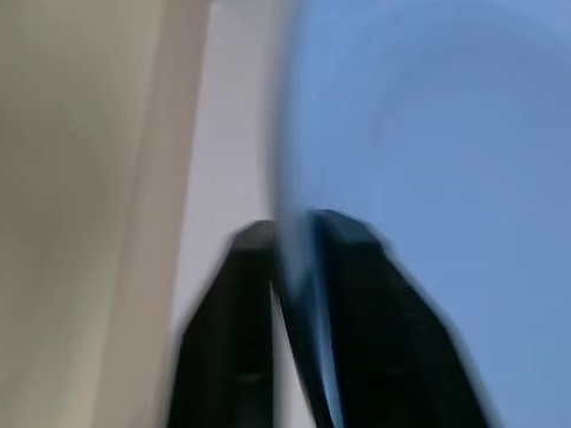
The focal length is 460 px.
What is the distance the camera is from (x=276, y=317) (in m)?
0.069

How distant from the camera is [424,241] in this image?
0.120 metres

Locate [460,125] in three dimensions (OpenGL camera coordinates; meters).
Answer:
(0.049, 0.025, -0.133)

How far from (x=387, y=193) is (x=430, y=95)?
0.108 ft

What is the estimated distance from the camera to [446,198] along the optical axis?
126mm

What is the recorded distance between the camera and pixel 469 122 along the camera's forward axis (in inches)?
5.31

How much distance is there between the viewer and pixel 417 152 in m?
0.123

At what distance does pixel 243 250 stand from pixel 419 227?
5.9 cm

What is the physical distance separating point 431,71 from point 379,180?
38 millimetres

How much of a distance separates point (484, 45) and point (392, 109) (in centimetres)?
4.7

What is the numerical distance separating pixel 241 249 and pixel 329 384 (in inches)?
1.07

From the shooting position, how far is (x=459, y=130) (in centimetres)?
13.2

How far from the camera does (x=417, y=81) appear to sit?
12.6 centimetres

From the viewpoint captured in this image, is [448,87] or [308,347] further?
[448,87]

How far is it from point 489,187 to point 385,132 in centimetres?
3.9

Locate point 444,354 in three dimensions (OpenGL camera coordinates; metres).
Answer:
(0.022, -0.020, -0.066)

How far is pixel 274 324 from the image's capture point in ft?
0.219

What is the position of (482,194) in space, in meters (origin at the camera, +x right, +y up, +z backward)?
(0.055, 0.005, -0.132)

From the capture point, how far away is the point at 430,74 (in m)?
0.129
